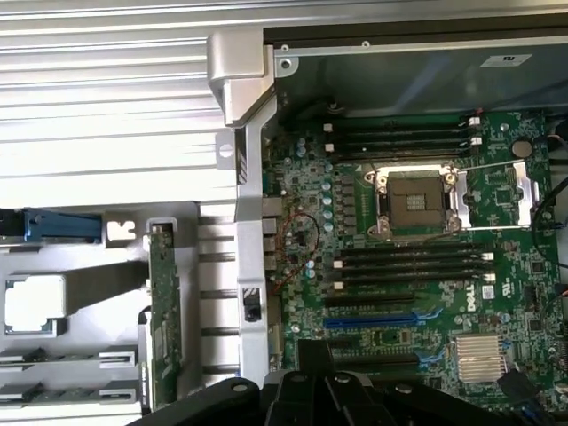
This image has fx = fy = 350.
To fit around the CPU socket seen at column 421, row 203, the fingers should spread 86 millimeters.
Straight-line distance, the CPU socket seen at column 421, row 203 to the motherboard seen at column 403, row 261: 63 millimeters.
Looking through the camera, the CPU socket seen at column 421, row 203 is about 361 millimeters away.
